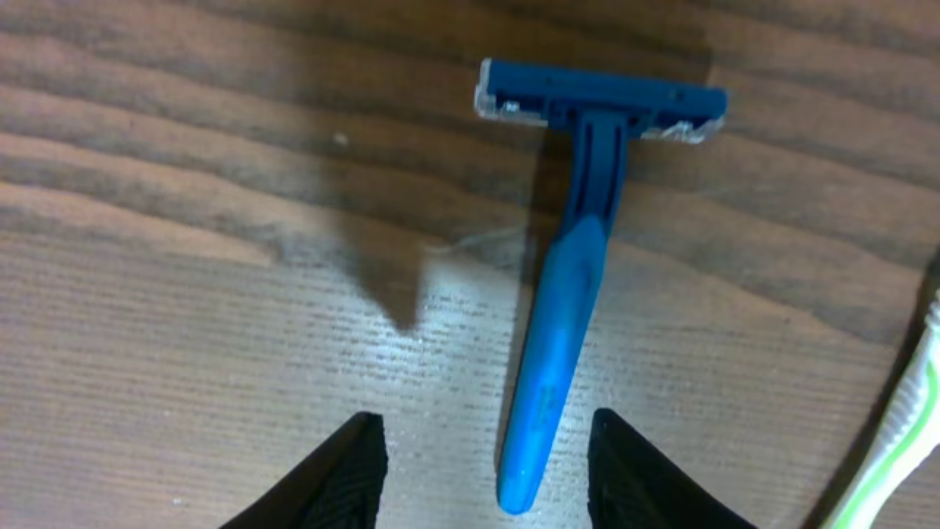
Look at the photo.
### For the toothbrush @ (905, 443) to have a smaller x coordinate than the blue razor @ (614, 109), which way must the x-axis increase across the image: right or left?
Left

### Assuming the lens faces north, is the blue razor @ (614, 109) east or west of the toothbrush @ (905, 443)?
West

